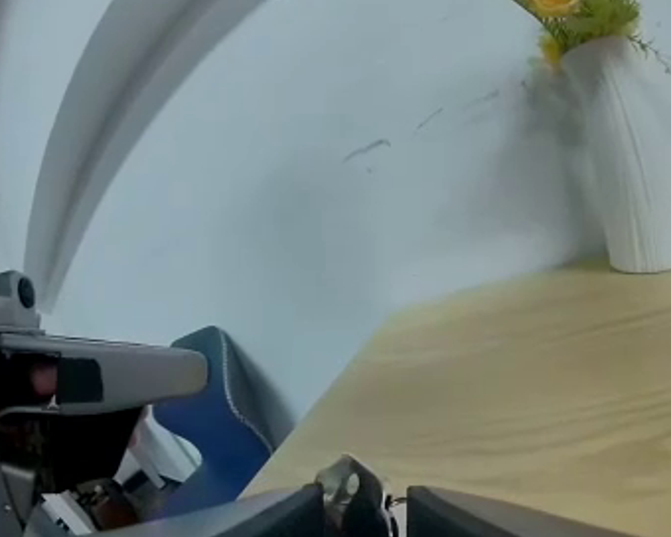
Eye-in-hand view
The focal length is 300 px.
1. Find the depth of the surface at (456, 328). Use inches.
12.7
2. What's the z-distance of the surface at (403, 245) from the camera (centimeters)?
45.8
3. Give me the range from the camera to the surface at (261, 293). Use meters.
0.613
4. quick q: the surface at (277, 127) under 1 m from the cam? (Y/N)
Y.
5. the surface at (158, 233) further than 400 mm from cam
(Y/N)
Y.
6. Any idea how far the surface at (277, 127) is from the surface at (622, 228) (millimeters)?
518
